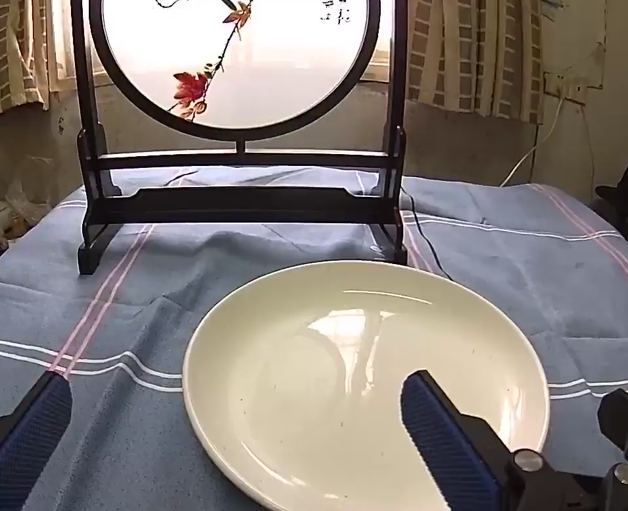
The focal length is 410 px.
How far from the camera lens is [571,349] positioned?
12.87 inches

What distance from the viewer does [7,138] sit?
3.314 ft

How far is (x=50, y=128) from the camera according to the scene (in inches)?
40.22

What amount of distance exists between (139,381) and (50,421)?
0.621 ft

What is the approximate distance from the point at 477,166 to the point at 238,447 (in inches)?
44.91

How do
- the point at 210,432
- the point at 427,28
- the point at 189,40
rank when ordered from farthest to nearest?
the point at 427,28 > the point at 189,40 > the point at 210,432

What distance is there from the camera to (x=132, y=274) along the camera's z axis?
1.232ft

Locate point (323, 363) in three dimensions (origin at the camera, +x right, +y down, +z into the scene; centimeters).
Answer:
(0.9, 7.9, 29.3)

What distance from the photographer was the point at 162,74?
363 millimetres

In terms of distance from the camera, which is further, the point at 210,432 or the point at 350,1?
the point at 350,1

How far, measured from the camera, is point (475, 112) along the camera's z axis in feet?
3.069

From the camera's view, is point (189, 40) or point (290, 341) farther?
point (189, 40)

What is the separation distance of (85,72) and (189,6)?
0.433ft

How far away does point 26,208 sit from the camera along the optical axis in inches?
39.16

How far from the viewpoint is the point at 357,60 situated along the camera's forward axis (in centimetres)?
39.4

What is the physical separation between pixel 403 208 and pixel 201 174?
31.8 cm

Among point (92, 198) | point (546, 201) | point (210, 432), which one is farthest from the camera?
point (546, 201)

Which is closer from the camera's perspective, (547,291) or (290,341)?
(290,341)

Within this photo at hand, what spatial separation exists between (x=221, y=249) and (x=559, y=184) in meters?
1.181

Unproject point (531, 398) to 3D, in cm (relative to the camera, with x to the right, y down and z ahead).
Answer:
(15.5, 9.5, 24.0)

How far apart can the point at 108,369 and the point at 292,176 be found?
44.6 cm

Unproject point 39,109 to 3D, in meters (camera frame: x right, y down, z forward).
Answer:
(-0.835, -0.472, 0.990)

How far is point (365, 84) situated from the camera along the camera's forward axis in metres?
1.040
